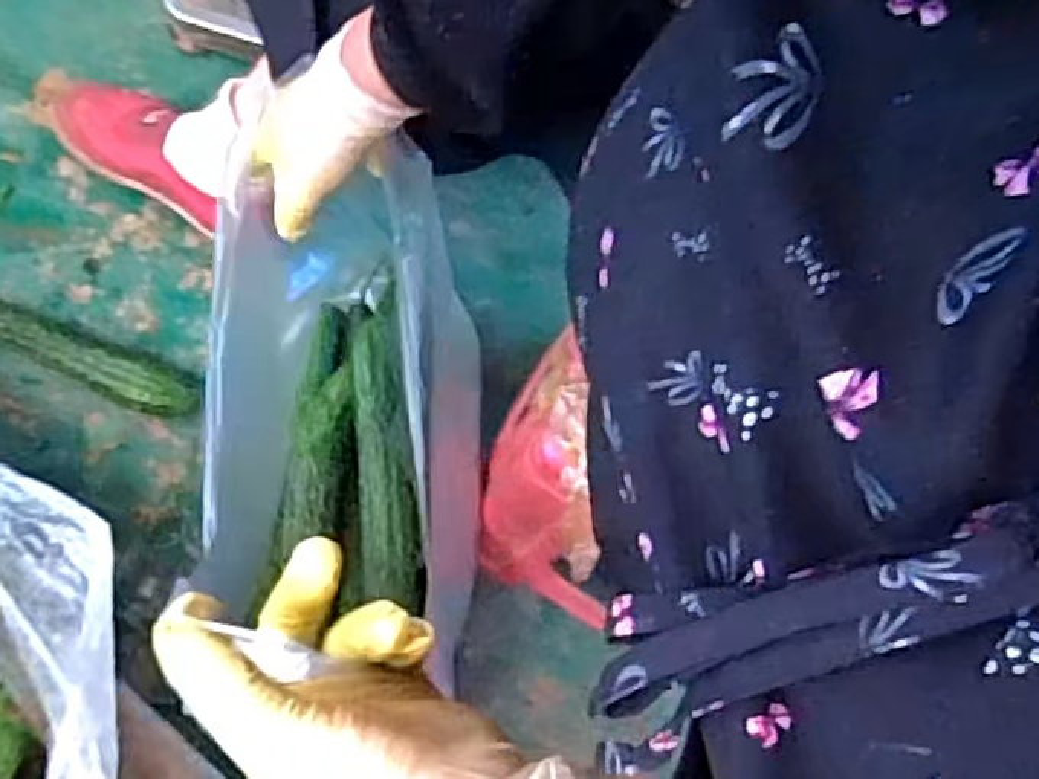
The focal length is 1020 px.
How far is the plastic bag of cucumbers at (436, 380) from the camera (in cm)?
77.2
